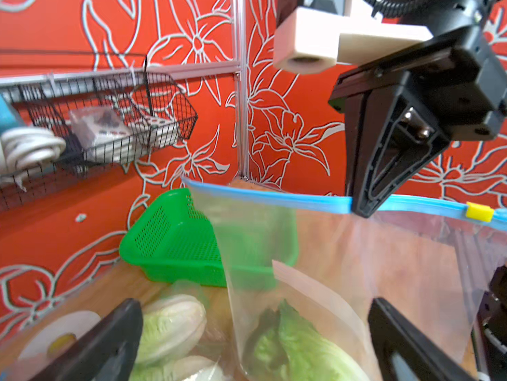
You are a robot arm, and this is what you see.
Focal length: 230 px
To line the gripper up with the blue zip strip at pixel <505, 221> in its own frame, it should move 21 cm to the right and 3 cm down.
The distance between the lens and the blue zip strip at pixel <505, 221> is 20 cm.
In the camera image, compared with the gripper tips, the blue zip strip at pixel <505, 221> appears higher.
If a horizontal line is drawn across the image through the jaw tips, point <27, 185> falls above it.
